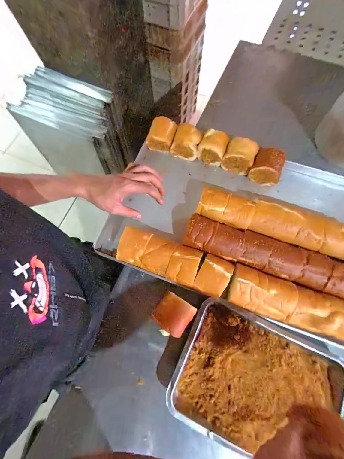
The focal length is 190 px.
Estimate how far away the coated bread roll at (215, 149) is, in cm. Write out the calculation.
Edge pixels: (219, 130), (205, 164)
Real size ~ 10.7 cm
Size in the image = sqrt((219 - 205)**2 + (164 - 130)**2) = 37 px
Distance = focal length * real size / size in the image = 190 * 10.7 / 37 = 54.9 cm
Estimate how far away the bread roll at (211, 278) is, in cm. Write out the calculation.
Edge pixels: (222, 259), (205, 294)
Real size ~ 9.3 cm
Size in the image = sqrt((222 - 205)**2 + (294 - 259)**2) = 39 px
Distance = focal length * real size / size in the image = 190 * 9.3 / 39 = 45.3 cm
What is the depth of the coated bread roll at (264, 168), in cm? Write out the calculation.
Edge pixels: (275, 148), (260, 184)
Real size ~ 11.2 cm
Size in the image = sqrt((275 - 260)**2 + (184 - 148)**2) = 39 px
Distance = focal length * real size / size in the image = 190 * 11.2 / 39 = 54.6 cm
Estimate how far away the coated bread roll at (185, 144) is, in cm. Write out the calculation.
Edge pixels: (191, 124), (181, 158)
Real size ~ 10.7 cm
Size in the image = sqrt((191 - 181)**2 + (158 - 124)**2) = 35 px
Distance = focal length * real size / size in the image = 190 * 10.7 / 35 = 58.1 cm
